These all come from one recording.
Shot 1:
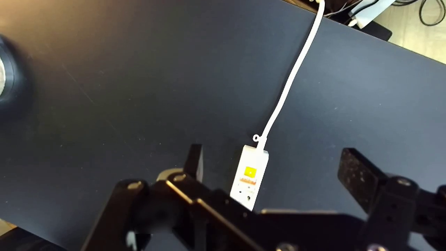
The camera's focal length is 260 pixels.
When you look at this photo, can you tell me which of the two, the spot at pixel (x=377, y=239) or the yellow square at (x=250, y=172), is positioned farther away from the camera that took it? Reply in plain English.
the yellow square at (x=250, y=172)

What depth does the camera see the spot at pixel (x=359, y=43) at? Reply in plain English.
About 44.2 centimeters from the camera.

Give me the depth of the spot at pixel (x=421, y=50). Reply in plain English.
Around 106.0 centimeters.

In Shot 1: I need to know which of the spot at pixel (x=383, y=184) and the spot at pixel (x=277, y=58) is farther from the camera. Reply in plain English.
It's the spot at pixel (x=277, y=58).

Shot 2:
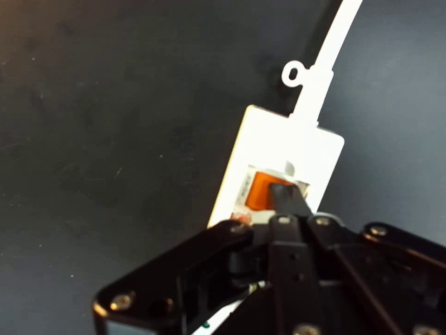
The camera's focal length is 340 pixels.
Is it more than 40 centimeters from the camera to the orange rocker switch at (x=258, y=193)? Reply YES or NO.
NO.

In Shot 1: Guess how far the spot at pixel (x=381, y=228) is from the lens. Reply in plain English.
It's roughly 7.8 centimeters from the lens.

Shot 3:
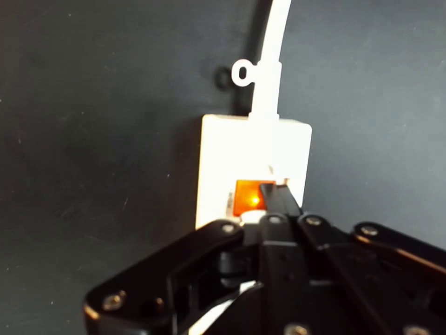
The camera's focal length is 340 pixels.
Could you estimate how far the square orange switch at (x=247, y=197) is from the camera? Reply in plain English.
Around 17.0 centimeters.

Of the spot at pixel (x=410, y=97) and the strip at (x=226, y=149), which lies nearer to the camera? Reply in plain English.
The strip at (x=226, y=149) is in front.

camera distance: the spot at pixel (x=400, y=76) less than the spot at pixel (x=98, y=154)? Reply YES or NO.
NO.

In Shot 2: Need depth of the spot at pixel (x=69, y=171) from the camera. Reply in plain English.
Around 21.6 centimeters.

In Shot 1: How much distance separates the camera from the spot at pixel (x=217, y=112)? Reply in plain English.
It's about 50.3 centimeters away.

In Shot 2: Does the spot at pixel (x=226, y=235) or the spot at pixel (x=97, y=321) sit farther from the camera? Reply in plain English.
the spot at pixel (x=226, y=235)

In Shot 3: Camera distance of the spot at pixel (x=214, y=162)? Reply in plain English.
About 17.4 centimeters from the camera.

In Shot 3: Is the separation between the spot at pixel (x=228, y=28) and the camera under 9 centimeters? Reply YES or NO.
NO.

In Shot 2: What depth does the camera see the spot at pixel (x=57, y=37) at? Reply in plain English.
Roughly 19.9 centimeters.

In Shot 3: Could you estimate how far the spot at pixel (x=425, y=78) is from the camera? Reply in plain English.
It's 21.9 centimeters away.

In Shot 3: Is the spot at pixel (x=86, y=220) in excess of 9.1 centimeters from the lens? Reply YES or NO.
YES.

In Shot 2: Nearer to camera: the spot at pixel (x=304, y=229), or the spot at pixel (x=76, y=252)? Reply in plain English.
The spot at pixel (x=304, y=229), I think.

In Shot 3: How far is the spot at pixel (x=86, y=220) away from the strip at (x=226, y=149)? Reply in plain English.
Around 9.2 centimeters, point to point.

